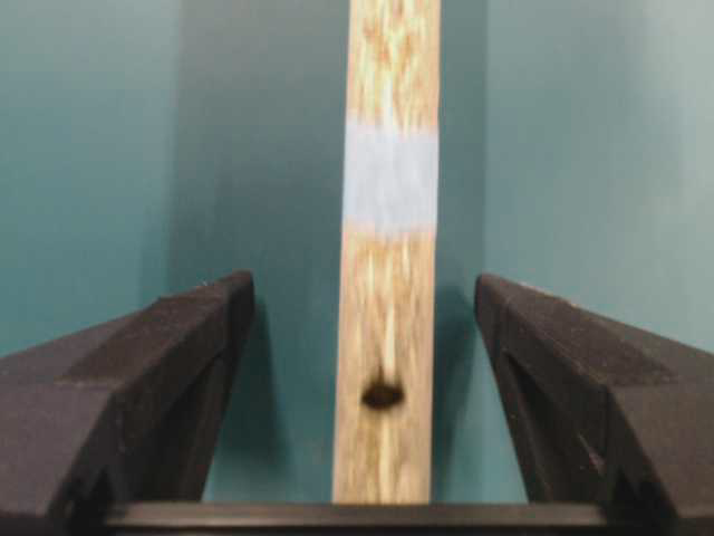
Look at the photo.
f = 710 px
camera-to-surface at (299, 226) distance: 180 mm.
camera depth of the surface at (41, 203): 178 mm.
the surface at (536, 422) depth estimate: 129 mm.
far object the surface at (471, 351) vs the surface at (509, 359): The surface at (471, 351).
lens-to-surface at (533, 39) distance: 186 mm.
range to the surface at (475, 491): 176 mm.
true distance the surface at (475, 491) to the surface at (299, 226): 80 mm.
